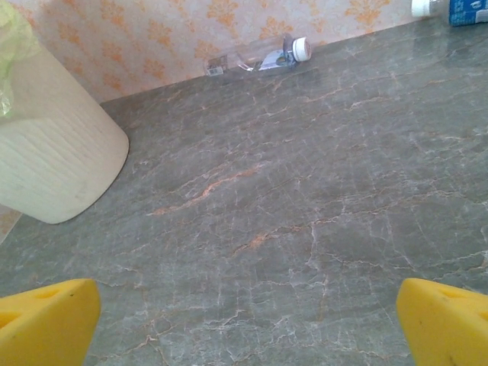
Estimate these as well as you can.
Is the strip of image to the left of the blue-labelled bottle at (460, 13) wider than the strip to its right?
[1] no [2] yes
[2]
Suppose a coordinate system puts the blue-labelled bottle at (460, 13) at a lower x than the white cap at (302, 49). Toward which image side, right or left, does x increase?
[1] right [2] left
[2]
